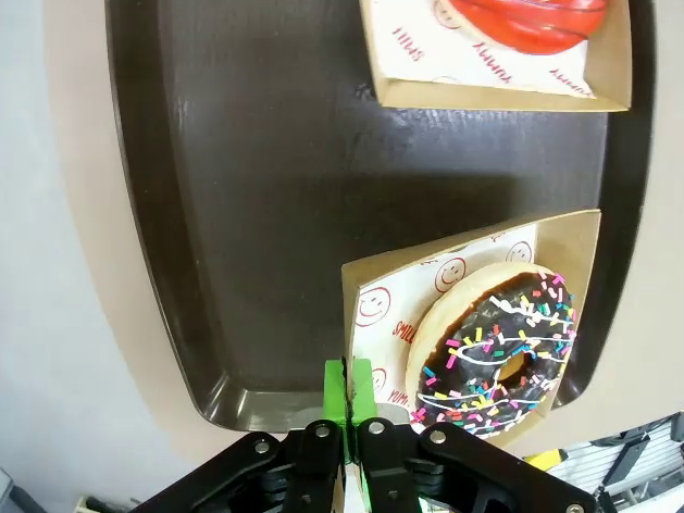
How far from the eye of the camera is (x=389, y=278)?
0.470 ft

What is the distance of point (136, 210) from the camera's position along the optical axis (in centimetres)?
19.3

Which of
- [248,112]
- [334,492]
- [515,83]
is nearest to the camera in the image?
[334,492]

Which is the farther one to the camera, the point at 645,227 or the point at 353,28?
the point at 645,227

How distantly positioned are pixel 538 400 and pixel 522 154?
130mm

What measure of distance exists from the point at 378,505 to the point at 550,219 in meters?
0.14

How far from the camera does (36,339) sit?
0.27 m

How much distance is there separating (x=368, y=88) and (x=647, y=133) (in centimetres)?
15.9

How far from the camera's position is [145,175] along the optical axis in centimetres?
19.2

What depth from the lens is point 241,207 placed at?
8.40 inches

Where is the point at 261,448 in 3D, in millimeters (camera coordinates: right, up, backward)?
(-21, -49, -92)

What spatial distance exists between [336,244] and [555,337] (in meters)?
0.13

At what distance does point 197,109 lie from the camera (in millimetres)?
190

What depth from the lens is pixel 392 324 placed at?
0.498ft

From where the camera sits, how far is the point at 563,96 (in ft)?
0.54

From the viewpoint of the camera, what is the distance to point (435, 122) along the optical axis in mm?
192

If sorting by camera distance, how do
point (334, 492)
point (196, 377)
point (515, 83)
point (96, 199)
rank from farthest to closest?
point (196, 377)
point (96, 199)
point (515, 83)
point (334, 492)

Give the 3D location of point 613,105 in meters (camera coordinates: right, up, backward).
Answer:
(0.135, 0.076, -0.153)

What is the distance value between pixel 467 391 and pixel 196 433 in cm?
25.1

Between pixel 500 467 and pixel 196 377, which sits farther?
pixel 196 377

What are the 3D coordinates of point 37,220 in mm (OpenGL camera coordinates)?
(-216, 27, -220)

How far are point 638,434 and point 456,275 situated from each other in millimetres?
717

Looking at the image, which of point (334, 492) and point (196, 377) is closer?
point (334, 492)
